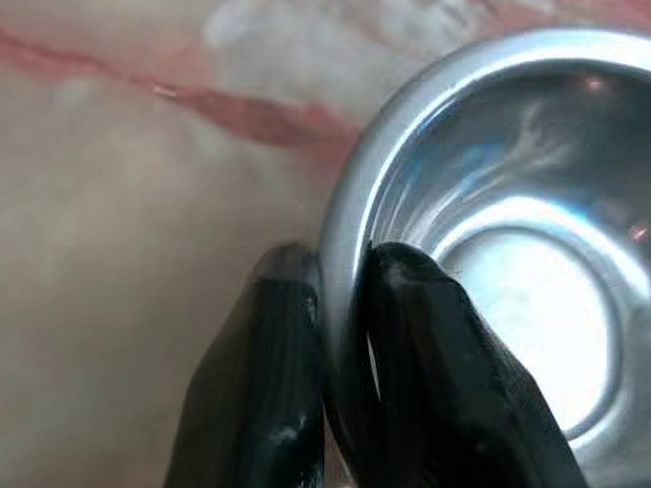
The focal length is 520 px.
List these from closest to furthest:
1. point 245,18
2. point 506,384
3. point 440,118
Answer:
point 506,384
point 440,118
point 245,18

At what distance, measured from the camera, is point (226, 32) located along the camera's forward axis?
0.157 metres

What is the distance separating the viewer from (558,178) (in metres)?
0.140

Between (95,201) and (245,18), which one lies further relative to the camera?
(245,18)

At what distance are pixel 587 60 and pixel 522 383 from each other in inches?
2.98

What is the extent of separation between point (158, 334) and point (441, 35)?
0.468 ft

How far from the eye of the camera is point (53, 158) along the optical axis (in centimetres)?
12.4

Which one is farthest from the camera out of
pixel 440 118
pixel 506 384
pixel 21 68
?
pixel 21 68

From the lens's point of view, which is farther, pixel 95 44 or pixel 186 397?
pixel 95 44

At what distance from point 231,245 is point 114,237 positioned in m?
0.027

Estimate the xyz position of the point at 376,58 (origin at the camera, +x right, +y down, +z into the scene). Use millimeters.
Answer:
(17, -61, 170)

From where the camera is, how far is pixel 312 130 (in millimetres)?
149

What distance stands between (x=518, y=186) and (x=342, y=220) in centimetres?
7.0

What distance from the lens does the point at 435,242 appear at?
0.466 feet

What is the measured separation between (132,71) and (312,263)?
0.092 meters

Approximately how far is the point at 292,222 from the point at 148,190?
3.7cm

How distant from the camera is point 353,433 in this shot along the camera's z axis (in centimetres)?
8.0

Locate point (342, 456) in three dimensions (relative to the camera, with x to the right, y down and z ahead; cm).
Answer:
(0.3, 3.3, 8.1)

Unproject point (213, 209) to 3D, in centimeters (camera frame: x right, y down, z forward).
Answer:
(-2.8, -0.9, 13.0)

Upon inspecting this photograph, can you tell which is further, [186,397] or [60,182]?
[60,182]

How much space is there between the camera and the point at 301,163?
0.469ft

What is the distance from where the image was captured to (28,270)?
0.367ft

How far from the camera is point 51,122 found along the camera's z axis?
12.8cm
